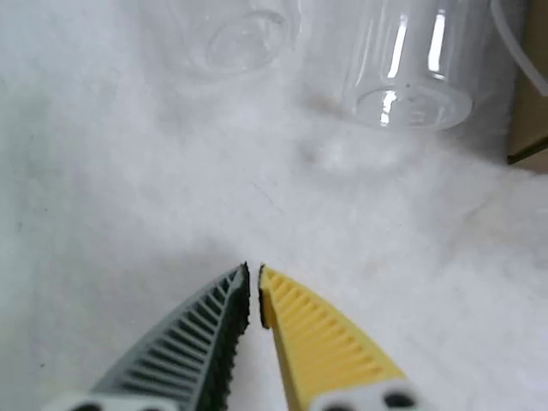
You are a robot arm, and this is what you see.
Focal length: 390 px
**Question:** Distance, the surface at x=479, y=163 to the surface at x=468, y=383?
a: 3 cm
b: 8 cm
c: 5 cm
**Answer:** b

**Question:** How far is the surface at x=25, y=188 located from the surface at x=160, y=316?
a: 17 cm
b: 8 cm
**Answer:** b

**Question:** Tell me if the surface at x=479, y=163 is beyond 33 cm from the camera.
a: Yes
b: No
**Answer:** b

